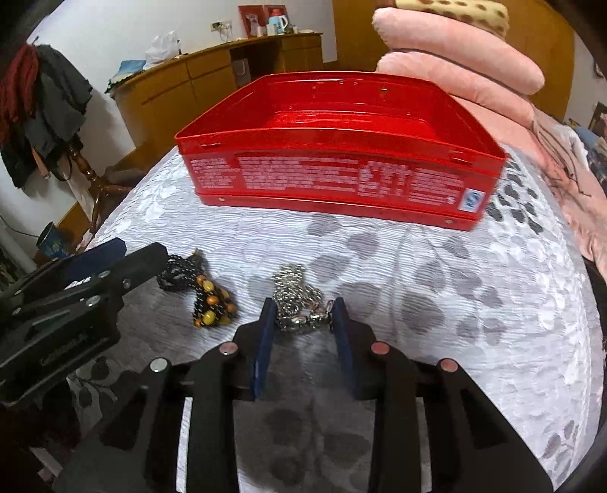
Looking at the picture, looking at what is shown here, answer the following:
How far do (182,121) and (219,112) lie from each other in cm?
140.9

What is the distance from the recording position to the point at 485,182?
0.114 metres

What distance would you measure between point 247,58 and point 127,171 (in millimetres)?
1289

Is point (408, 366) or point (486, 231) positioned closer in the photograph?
point (408, 366)

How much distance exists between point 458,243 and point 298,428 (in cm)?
15.8

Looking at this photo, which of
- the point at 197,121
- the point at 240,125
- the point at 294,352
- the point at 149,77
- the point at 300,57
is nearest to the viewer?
the point at 294,352

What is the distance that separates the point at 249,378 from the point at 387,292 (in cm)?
9.3

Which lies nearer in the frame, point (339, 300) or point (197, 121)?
point (339, 300)

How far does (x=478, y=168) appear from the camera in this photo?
0.109m

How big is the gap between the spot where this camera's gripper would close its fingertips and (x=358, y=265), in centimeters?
4.4

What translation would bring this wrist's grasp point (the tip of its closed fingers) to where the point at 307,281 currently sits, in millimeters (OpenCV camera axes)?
(1, -17, 10)

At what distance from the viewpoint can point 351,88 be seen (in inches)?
10.53

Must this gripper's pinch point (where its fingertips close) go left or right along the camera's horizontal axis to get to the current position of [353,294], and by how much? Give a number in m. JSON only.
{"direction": "right", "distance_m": 0.027}

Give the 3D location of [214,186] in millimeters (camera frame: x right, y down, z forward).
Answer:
(-72, -50, 173)

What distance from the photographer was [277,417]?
0.092 m

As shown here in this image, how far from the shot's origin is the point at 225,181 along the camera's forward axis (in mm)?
166

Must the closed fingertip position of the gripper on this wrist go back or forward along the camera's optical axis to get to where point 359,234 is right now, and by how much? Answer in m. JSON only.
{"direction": "forward", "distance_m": 0.029}

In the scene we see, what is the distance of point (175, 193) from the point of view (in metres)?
0.211

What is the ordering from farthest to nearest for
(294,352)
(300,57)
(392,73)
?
(300,57), (392,73), (294,352)

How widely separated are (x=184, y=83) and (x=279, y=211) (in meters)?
1.529

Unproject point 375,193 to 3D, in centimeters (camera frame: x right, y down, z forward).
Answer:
(4.7, -3.6, 14.7)

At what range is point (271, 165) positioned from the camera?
147mm

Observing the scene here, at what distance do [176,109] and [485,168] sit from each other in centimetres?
159.8

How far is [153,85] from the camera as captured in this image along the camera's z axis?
894 millimetres

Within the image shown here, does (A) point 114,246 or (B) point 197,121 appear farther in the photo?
(B) point 197,121

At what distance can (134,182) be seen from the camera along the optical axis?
116.6 centimetres

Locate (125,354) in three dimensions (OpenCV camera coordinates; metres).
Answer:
(-0.123, 0.072, 0.111)
